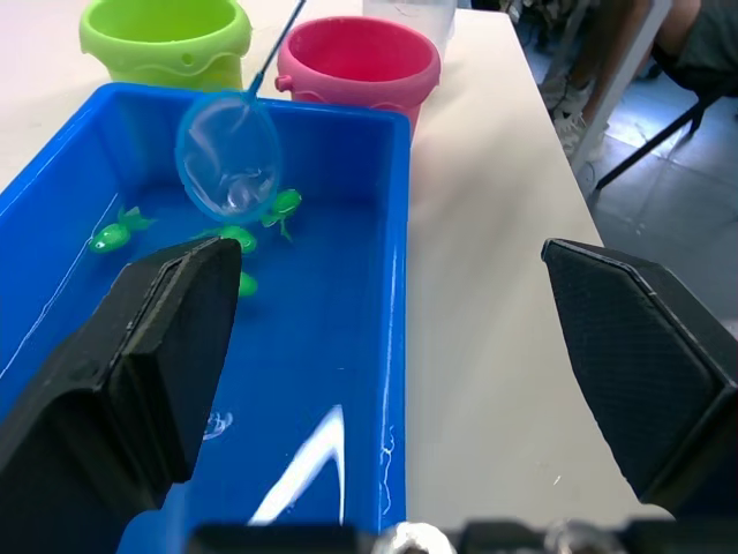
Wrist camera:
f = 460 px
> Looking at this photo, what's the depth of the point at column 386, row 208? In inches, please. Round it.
The point at column 386, row 208 has a depth from the camera of 9 in.
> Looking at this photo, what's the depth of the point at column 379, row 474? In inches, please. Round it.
The point at column 379, row 474 has a depth from the camera of 6 in.
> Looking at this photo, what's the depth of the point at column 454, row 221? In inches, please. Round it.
The point at column 454, row 221 has a depth from the camera of 13 in.
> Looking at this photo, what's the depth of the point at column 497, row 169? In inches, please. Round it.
The point at column 497, row 169 has a depth from the camera of 15 in.
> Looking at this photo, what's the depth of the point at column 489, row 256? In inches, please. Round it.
The point at column 489, row 256 has a depth from the camera of 12 in.
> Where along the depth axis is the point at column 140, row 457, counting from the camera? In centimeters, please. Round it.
From the viewpoint of this photo, the point at column 140, row 457 is 6 cm away.
